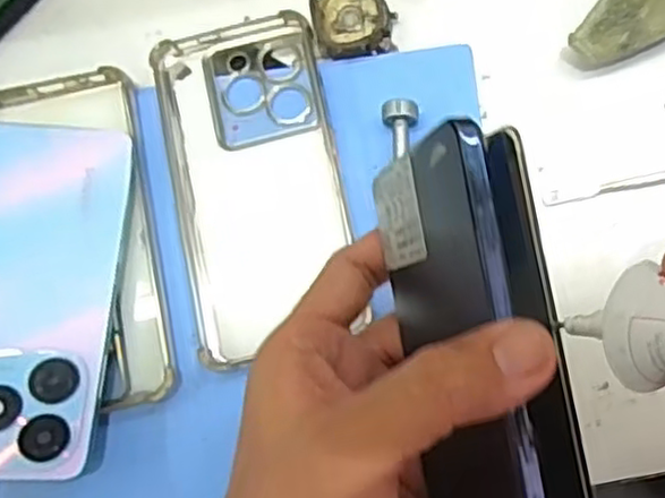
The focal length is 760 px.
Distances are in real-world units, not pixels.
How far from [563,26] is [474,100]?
65mm

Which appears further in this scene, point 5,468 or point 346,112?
point 346,112

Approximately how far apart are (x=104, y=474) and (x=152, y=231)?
114mm

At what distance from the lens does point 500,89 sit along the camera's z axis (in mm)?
380

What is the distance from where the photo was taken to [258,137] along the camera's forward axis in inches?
15.51

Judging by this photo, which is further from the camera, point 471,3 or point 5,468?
point 471,3

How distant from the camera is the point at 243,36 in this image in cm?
40.6

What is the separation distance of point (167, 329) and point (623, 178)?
228mm

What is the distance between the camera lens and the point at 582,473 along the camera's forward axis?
0.209 metres

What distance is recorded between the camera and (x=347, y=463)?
0.641ft

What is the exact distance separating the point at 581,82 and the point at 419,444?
24.6cm

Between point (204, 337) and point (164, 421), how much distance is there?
4.1 centimetres

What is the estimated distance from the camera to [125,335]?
1.253 feet

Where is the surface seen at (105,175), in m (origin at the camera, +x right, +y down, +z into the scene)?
(-0.103, -0.034, 0.391)

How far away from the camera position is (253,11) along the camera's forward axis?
1.386 feet

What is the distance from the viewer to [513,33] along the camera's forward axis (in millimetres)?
386

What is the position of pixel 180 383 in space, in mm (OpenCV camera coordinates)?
(-66, 62, 369)

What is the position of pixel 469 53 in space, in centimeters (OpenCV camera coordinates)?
(7.1, -9.9, 38.2)

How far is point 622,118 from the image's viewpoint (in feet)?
1.190

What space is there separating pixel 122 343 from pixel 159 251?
46mm
